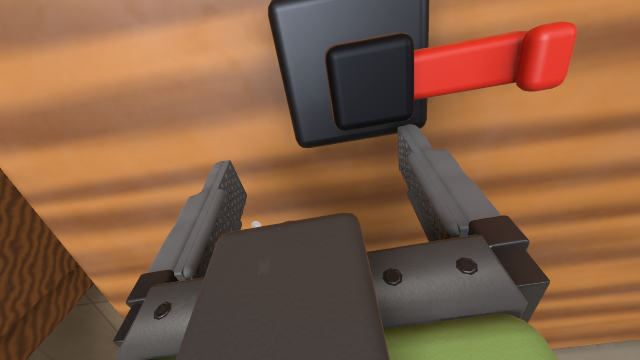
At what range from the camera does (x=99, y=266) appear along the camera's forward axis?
27.6cm

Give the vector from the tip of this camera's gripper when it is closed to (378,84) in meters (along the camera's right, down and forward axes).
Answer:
(0.026, -0.029, -0.048)

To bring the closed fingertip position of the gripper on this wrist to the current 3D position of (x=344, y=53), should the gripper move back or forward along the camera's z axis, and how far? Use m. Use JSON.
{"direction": "back", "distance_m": 0.054}

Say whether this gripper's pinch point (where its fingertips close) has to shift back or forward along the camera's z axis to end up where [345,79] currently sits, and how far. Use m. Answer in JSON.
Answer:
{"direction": "back", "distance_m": 0.050}

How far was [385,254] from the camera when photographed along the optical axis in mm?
71

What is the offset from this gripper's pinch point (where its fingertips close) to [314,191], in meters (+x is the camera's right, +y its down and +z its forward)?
(-0.003, 0.020, 0.079)

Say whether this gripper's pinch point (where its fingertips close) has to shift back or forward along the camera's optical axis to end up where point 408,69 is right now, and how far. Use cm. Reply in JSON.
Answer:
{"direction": "back", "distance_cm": 5.1}

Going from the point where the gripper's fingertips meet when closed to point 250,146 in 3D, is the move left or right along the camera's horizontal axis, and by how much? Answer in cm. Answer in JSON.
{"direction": "left", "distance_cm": 5.4}

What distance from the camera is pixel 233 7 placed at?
0.564 feet

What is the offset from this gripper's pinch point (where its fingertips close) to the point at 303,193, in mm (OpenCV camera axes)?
(-13, 22, 80)

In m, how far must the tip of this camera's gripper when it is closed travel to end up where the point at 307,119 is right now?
0.033

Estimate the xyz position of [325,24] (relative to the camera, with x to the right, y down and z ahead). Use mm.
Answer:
(3, -85, 147)

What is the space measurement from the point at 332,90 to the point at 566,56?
8.7 cm

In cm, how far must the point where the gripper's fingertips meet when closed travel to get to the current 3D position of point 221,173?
5.3

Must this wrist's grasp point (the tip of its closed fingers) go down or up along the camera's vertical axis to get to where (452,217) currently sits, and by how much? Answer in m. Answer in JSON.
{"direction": "down", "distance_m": 0.022}

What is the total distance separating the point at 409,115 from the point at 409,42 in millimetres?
29

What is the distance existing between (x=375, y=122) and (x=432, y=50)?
3.6 centimetres

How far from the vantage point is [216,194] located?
0.422ft

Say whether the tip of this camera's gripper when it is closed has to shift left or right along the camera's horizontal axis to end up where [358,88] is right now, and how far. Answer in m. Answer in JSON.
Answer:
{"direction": "right", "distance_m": 0.018}

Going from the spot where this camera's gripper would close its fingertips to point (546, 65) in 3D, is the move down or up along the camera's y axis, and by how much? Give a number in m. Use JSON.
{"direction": "up", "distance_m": 0.033}
